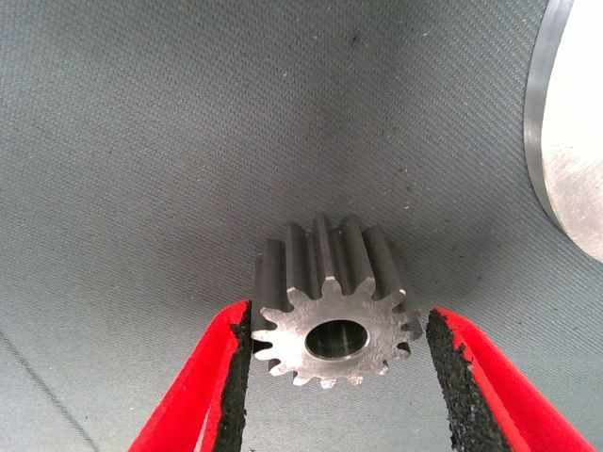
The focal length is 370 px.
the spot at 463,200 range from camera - 0.09 meters.
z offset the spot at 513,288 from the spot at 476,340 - 0.04 meters.
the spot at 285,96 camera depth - 0.08 meters.
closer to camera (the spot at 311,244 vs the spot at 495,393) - The spot at 495,393.
